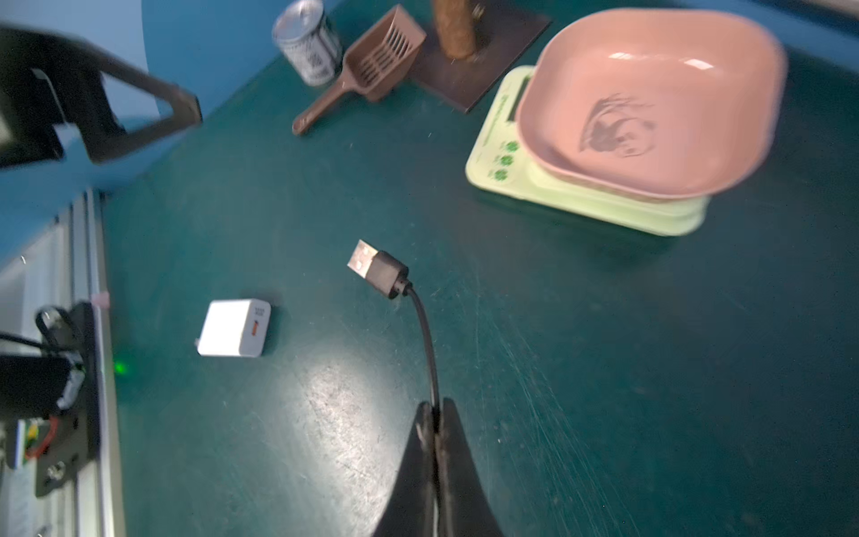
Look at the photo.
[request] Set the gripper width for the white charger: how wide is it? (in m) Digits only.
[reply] 0.065
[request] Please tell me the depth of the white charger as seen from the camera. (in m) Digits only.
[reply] 0.292
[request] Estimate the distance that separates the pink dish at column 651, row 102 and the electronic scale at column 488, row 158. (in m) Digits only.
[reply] 0.133
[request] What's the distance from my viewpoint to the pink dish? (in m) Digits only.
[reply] 0.239
